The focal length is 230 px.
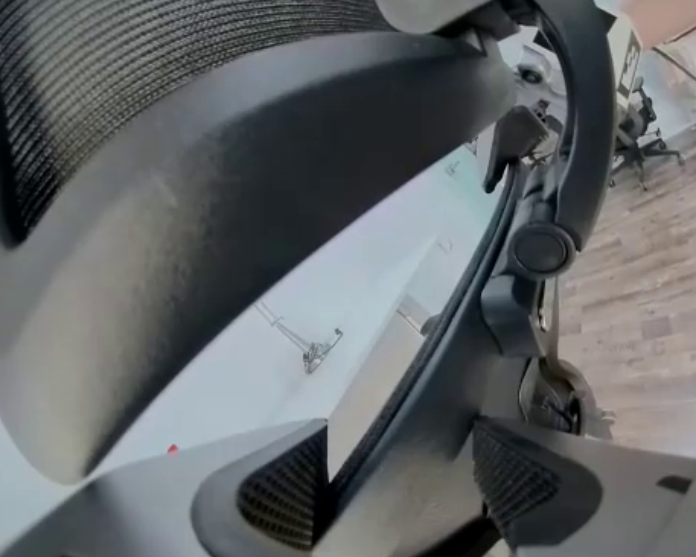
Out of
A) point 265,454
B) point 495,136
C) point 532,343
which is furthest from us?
point 495,136

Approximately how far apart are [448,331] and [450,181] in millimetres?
2141

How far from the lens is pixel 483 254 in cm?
10.6

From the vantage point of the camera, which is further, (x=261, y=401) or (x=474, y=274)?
(x=261, y=401)

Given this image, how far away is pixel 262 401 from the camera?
892 mm

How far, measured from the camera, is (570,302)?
936 millimetres

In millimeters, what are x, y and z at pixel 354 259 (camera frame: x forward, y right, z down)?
(1246, 31, -103)

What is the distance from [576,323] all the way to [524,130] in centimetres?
125.0

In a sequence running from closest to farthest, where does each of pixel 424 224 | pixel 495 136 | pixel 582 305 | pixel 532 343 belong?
pixel 532 343
pixel 495 136
pixel 582 305
pixel 424 224

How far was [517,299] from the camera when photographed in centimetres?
8.9

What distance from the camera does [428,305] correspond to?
0.936 meters

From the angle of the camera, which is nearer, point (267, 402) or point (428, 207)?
point (267, 402)

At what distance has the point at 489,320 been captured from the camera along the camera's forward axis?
3.76 inches

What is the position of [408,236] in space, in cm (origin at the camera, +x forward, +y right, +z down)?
(148.3, 39.4, -28.4)

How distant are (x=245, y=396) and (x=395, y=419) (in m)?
1.023

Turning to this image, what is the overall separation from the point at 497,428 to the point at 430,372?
4.2 cm

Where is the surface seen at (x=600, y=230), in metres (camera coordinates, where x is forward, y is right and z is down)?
(1.012, 1.699, -0.414)

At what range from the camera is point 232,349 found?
936mm

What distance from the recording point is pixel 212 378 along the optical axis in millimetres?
879

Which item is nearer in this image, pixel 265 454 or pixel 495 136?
pixel 265 454

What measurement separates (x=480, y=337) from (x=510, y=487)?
0.070 meters

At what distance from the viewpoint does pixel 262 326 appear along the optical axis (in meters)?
0.966

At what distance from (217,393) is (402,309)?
33.78 inches
